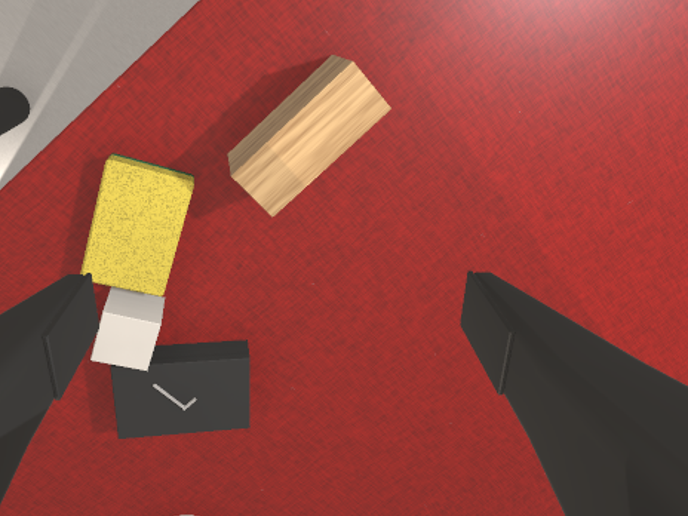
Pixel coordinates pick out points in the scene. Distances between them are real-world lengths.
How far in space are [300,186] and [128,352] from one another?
214mm

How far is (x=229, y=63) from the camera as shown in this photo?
1.443 feet

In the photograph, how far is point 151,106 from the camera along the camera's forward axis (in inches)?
17.29

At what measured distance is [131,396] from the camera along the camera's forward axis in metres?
0.511

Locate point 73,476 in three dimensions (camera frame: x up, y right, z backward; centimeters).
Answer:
(-23.2, -28.8, -57.3)

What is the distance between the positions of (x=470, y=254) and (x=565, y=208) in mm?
106

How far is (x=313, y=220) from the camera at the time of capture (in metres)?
0.516

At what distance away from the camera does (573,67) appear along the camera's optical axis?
1.685 feet

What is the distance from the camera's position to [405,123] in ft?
1.634

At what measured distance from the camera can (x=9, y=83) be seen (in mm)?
1182

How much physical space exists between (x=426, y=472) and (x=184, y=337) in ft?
1.129

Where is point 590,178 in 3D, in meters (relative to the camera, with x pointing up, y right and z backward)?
(0.080, 0.245, -0.567)

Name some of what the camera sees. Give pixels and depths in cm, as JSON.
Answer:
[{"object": "hex key", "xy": [174, 398], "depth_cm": 52.0}, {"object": "sponge", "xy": [137, 224], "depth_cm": 45.2}, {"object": "cube", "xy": [128, 328], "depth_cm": 46.3}, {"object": "block", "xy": [306, 134], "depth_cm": 40.8}]

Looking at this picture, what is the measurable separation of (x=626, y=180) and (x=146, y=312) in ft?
1.601

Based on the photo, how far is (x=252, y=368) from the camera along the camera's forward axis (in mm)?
568
